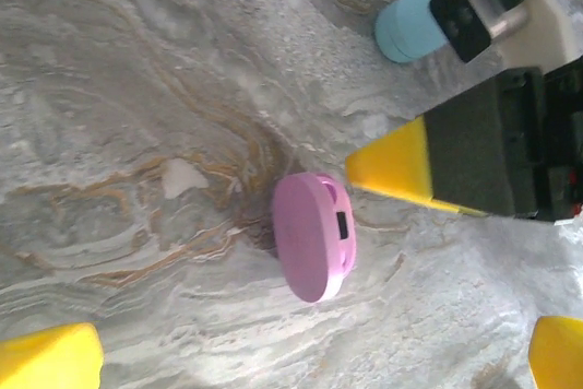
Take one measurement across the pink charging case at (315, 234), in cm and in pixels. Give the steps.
Actual size: about 5.7 cm
Endpoints: (305, 172), (326, 298)
Apparent size = sqrt((326 - 305)^2 + (298 - 172)^2) = 128 px
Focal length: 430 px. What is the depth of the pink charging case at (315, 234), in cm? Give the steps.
Depth = focal length * actual size / apparent size = 430 * 5.7 / 128 = 19.1 cm
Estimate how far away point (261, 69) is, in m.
0.23
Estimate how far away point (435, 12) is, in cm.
23.8
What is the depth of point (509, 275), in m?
0.35
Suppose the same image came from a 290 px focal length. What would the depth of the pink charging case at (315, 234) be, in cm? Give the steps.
Depth = focal length * actual size / apparent size = 290 * 5.7 / 128 = 12.9 cm
